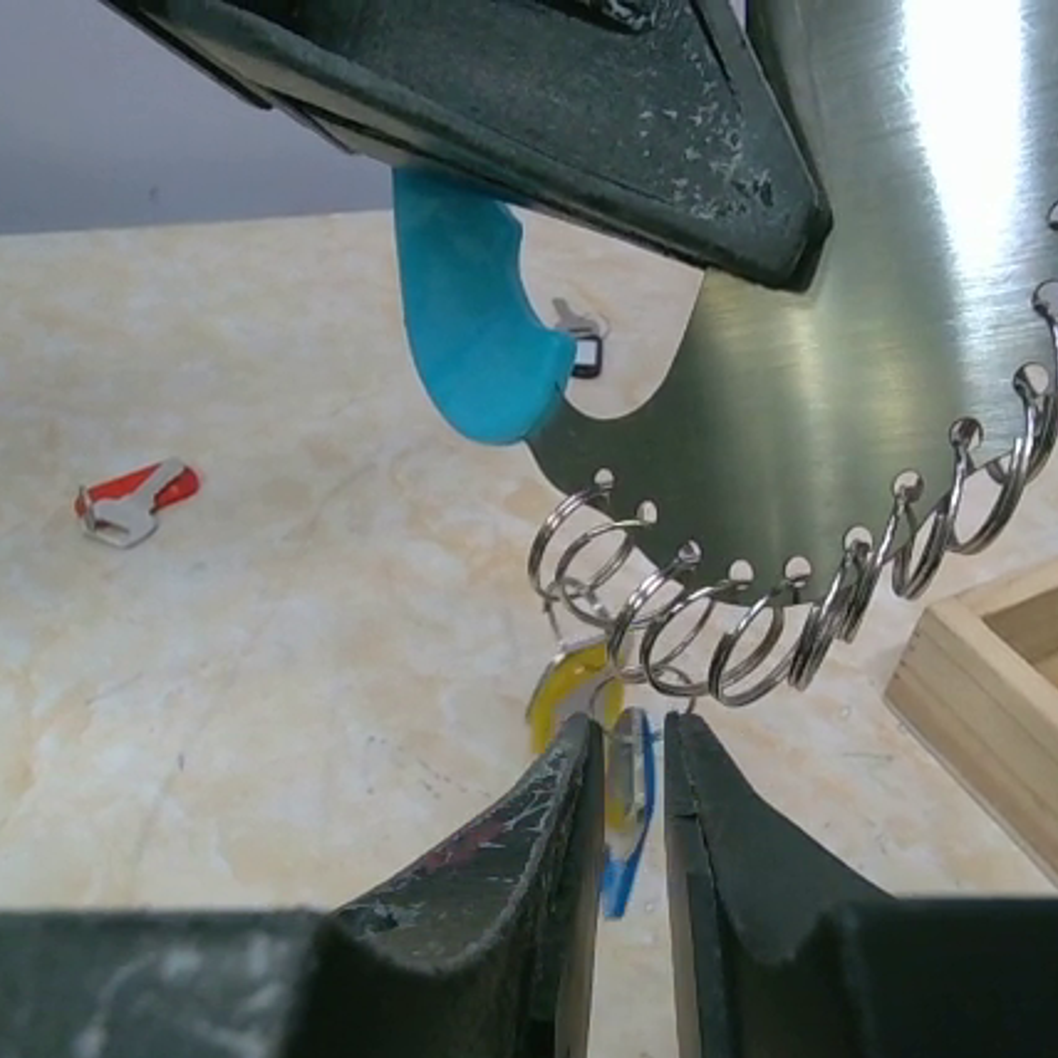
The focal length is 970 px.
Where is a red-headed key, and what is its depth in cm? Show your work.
Position in the image: (132, 501)
Edge pixels: (83, 526), (199, 483)
Apparent span = sqrt((199 - 83)^2 + (526 - 483)^2) = 124 px
Real span ≈ 4.8 cm
Depth = focal length * real span / apparent span = 970 * 4.8 / 124 = 37.5 cm
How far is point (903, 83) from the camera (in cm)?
12.2
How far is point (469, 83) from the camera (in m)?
0.124
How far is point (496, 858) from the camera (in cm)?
8.9
